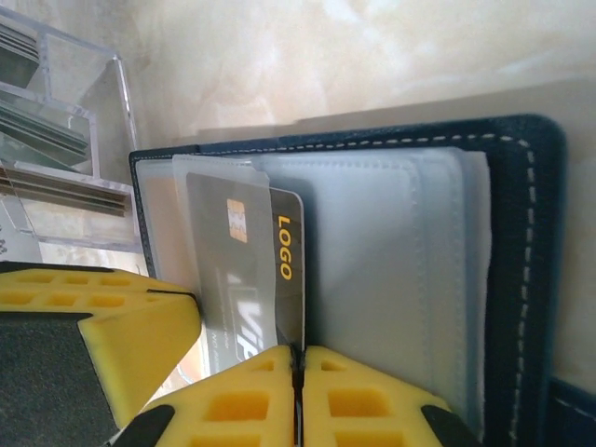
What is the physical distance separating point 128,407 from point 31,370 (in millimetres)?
27

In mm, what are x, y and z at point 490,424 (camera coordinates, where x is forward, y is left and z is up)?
(60, -32, -33)

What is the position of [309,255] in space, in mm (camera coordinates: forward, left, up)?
(83, -3, -6)

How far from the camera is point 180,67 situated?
12.7 centimetres

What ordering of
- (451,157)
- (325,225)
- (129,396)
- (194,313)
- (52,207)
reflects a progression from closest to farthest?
(451,157)
(325,225)
(129,396)
(194,313)
(52,207)

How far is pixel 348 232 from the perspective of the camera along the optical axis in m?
0.073

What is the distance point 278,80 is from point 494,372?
78 mm

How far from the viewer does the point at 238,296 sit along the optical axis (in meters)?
0.107

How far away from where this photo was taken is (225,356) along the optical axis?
122mm

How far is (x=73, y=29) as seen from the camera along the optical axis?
207 mm

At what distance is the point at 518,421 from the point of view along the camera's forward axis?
5.8 cm

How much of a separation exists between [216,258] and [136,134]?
3.58 inches

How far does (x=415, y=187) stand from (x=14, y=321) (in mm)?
99

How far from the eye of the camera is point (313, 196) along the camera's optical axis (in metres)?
0.078

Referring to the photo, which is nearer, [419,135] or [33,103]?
[419,135]

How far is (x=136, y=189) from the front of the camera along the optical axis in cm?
15.1

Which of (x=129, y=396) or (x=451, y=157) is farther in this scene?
(x=129, y=396)

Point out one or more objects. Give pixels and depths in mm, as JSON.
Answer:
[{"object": "grey card", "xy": [247, 270], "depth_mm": 100}, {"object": "open card holder", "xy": [535, 279], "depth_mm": 53}]
